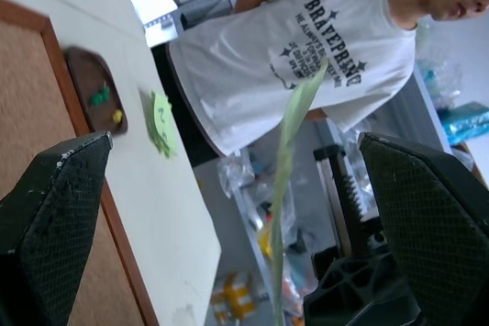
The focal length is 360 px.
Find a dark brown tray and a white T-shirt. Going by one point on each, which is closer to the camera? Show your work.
Dark brown tray: pixel (81, 66), depth: about 32.0 cm
White T-shirt: pixel (320, 33), depth: about 85.6 cm
Depths: 32.0 < 85.6
Closer: dark brown tray
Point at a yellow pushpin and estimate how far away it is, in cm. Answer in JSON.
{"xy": [117, 117], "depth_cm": 36.0}
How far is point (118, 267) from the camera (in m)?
0.267
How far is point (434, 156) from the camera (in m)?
0.076
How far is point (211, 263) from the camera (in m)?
0.587
